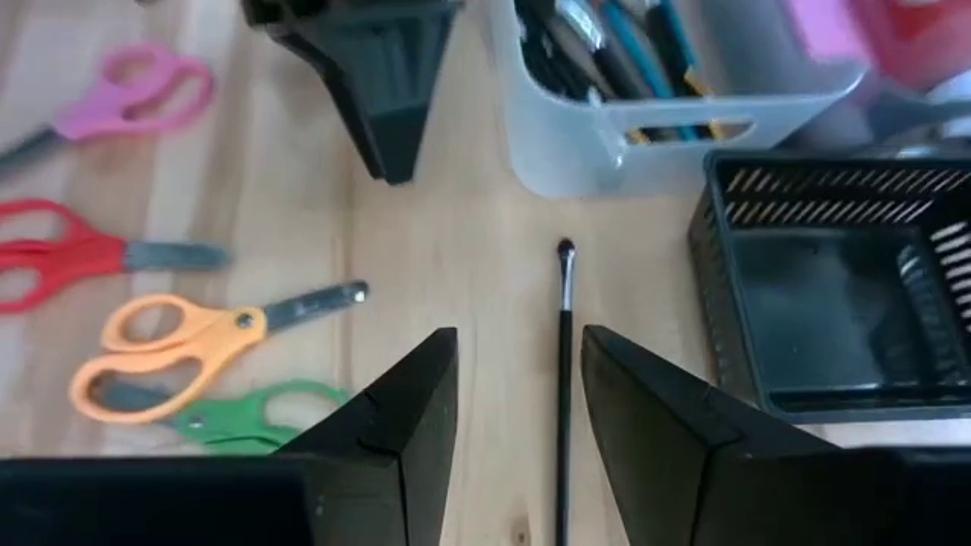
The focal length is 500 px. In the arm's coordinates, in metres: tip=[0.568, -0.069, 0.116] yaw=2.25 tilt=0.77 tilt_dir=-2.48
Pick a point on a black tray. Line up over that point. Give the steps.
Black tray: at (850, 296)
Where the gripper would land: (505, 418)
Offset right in the image: about 0.176 m
Offset up in the image: about 0.060 m
Image right, in the arm's axes = (cos(yaw), sin(yaw)) = (cos(2.25), sin(2.25)) = (-0.628, 0.778)
Image up, in the arm's axes = (-sin(yaw), cos(yaw)) = (-0.778, -0.628)
Move = offset right * image right + offset up * image up = 0.176 * (-0.628, 0.778) + 0.060 * (-0.778, -0.628) = (-0.157, 0.099) m
Goal = tip + move = (0.568, -0.069) + (-0.157, 0.099) = (0.411, 0.030) m
Length of the move = sqrt((-0.157)^2 + 0.099^2) = 0.186 m
Lined up before the move (within 0.02 m)? 0.186 >= 0.02, so no
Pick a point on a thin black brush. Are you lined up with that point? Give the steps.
Thin black brush: at (565, 357)
Where the gripper would land: (505, 418)
Offset right in the image: about 0.027 m
Offset up in the image: about 0.027 m
Image right, in the arm's axes = (cos(yaw), sin(yaw)) = (cos(2.25), sin(2.25)) = (-0.628, 0.778)
Image up, in the arm's axes = (-sin(yaw), cos(yaw)) = (-0.778, -0.628)
Move = offset right * image right + offset up * image up = 0.027 * (-0.628, 0.778) + 0.027 * (-0.778, -0.628) = (-0.038, 0.004) m
Goal = tip + move = (0.568, -0.069) + (-0.038, 0.004) = (0.530, -0.065) m
Length of the move = sqrt((-0.038)^2 + 0.004^2) = 0.038 m
Lined up (within 0.02 m)? 0.038 >= 0.02, so no
